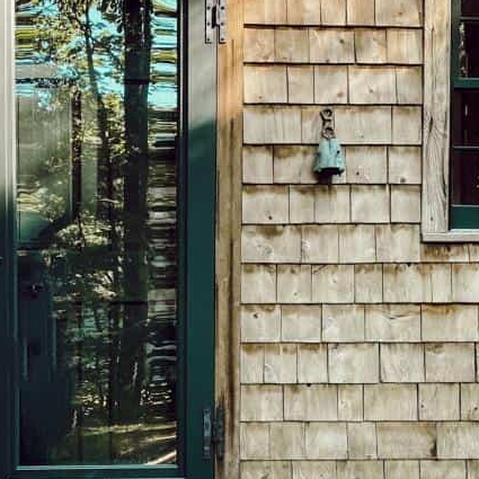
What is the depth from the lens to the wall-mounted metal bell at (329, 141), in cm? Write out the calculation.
Edges: (329, 107), (329, 183)
Physical span parallel to the image plane ≈ 32.7 cm
Span in pixels = 183 − 107 = 76 px
Focal length ≈ 990 px
Distance from the camera = focal length × physical span ÷ span in pixels = 990 × 32.7 ÷ 76 = 426.0 cm
